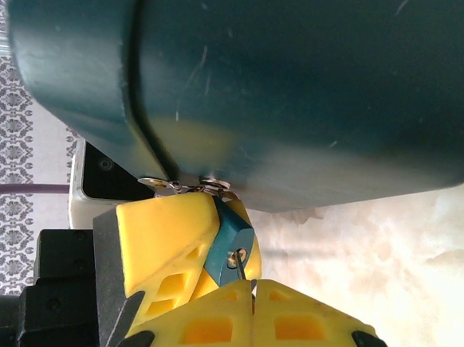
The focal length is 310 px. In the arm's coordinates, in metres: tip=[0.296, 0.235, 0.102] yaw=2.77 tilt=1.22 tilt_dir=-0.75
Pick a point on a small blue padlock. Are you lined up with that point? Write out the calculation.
Small blue padlock: pixel (228, 237)
Spot straight below the gripper: (461, 256)
Error right in the picture ≈ -0.015 m
Error up in the picture ≈ 0.014 m
Picture right, in the arm's axes = (cos(yaw), sin(yaw)) = (cos(2.77), sin(2.77)) = (-0.932, 0.363)
Picture up, in the arm's axes = (-sin(yaw), cos(yaw)) = (-0.363, -0.932)
Move = error right × picture right + error up × picture up = -0.015 × (-0.932, 0.363) + 0.014 × (-0.363, -0.932) = (0.009, -0.018) m
Target = tip + move = (0.296, 0.235) + (0.009, -0.018) = (0.305, 0.217) m
Length of the move = √(0.009² + (-0.018)²) = 0.02012 m
Lined up (within 0.02 m)? 0.02012 ≥ 0.02, so no
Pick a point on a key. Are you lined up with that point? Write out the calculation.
Key: pixel (241, 267)
Spot straight below the gripper: (461, 256)
Error right in the picture ≈ -0.019 m
Error up in the picture ≈ 0.001 m
Picture right, in the arm's axes = (cos(yaw), sin(yaw)) = (cos(2.77), sin(2.77)) = (-0.932, 0.363)
Picture up, in the arm's axes = (-sin(yaw), cos(yaw)) = (-0.363, -0.932)
Move = error right × picture right + error up × picture up = -0.019 × (-0.932, 0.363) + 0.001 × (-0.363, -0.932) = (0.017, -0.008) m
Target = tip + move = (0.296, 0.235) + (0.017, -0.008) = (0.313, 0.227) m
Length of the move = √(0.017² + (-0.008)²) = 0.019 m
Lined up (within 0.02 m)? 0.019 < 0.02, so yes
